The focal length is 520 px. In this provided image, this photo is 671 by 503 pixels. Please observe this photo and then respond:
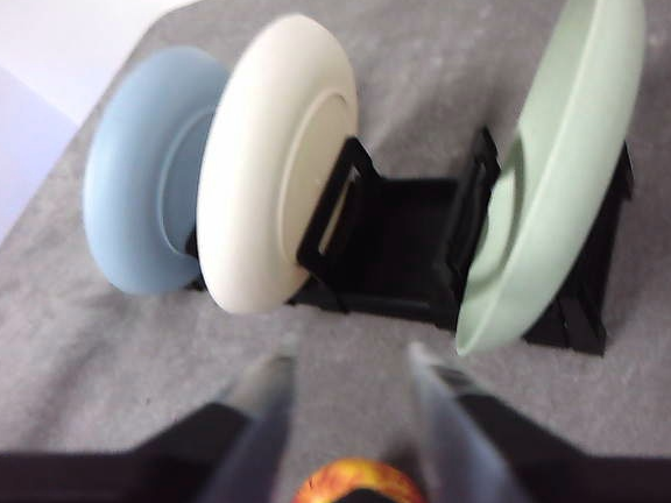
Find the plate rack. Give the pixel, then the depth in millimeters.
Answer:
(403, 248), 393 millimeters

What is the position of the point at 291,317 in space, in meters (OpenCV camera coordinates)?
(-0.035, 0.053, 0.422)

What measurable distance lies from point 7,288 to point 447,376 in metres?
0.761

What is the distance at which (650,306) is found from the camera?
284mm

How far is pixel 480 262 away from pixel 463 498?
255 mm

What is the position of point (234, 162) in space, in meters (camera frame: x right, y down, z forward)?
(-0.050, -0.044, 0.262)

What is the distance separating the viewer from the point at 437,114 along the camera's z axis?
0.453m

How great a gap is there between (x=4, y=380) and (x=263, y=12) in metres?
0.565

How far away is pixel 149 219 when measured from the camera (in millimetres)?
380

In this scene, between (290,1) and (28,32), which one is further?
(28,32)

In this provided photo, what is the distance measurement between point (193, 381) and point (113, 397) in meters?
0.097

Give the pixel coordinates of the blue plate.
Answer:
[136, 206]

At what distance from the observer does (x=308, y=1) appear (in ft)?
2.244

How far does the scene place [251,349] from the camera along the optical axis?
427 mm

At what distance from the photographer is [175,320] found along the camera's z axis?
0.497 m

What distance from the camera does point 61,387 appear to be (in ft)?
1.763

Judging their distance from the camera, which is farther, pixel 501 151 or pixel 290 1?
pixel 290 1

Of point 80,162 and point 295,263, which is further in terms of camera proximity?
point 80,162

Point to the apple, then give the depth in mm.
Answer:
(355,474), 262 mm

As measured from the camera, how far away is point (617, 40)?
169mm
